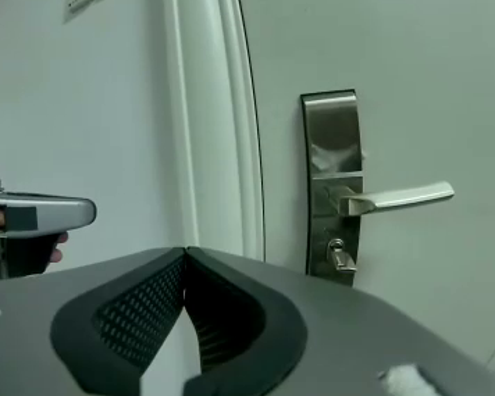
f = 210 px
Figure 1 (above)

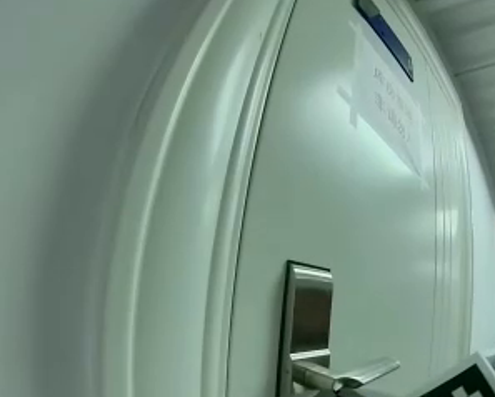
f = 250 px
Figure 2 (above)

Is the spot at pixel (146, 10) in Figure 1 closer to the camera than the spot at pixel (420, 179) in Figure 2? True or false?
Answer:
True.
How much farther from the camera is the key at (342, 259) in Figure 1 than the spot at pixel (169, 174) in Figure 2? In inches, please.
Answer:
4 inches.
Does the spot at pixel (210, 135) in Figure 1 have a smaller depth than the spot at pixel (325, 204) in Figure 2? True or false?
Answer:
True.
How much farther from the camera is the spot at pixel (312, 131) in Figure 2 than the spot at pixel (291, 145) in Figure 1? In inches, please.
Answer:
2 inches.
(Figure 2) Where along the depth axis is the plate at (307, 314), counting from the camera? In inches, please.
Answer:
10 inches.
